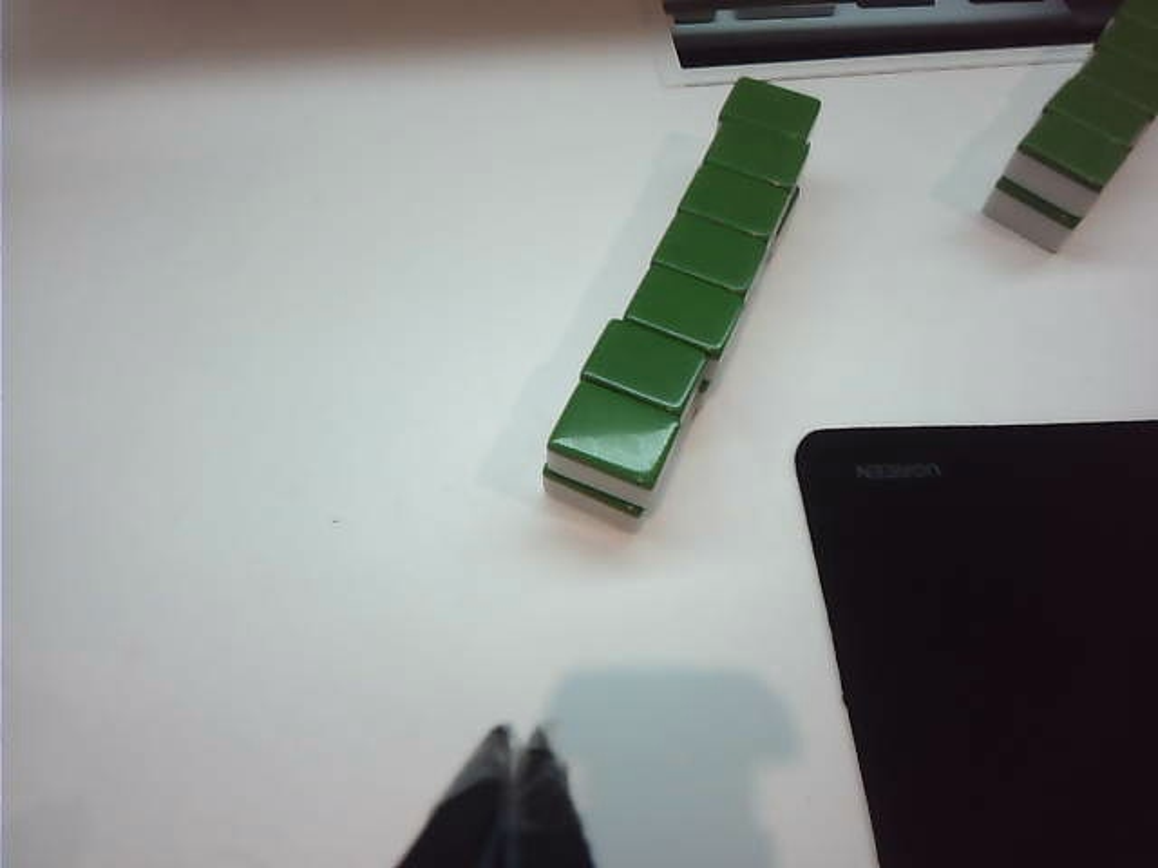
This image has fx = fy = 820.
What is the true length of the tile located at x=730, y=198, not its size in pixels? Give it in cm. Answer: around 4.4 cm
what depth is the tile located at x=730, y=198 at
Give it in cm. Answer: around 37.0 cm
